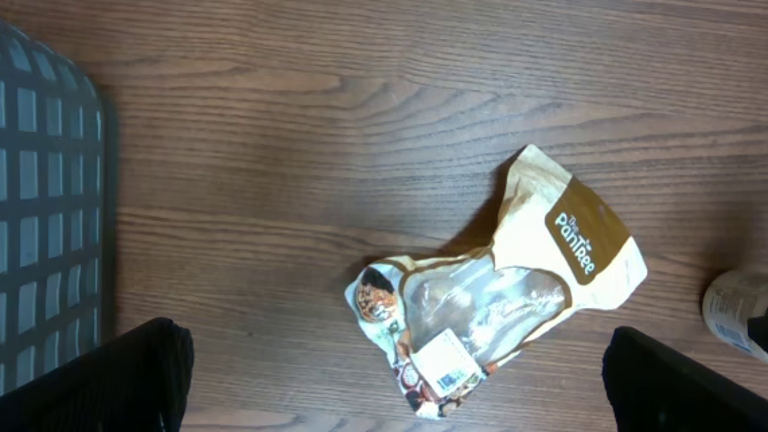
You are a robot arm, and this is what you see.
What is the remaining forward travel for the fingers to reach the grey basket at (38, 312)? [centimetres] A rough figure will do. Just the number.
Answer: 12
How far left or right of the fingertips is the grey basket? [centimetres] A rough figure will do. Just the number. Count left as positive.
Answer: 20
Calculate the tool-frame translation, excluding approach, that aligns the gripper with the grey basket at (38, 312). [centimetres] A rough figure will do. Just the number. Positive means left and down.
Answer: [20, 10]
